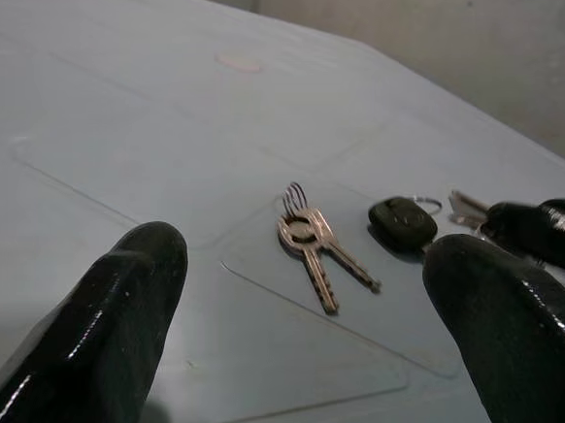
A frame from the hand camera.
For the surface at (x=447, y=59) versus the surface at (x=368, y=185), the deeper object is the surface at (x=447, y=59).
For the surface at (x=417, y=51) versus the surface at (x=74, y=293), the deeper object is the surface at (x=417, y=51).
For the surface at (x=330, y=195) versus the surface at (x=342, y=386), the deeper object is the surface at (x=330, y=195).
Straight-line distance, the surface at (x=330, y=195) to the surface at (x=447, y=59): 782 mm.
As the crow flies, the surface at (x=342, y=386) to the surface at (x=368, y=185) is 166 mm.
The surface at (x=528, y=302) lies at roughly 69 mm from the camera.
Going straight from the surface at (x=528, y=302) to the surface at (x=74, y=293) covers 78 mm.
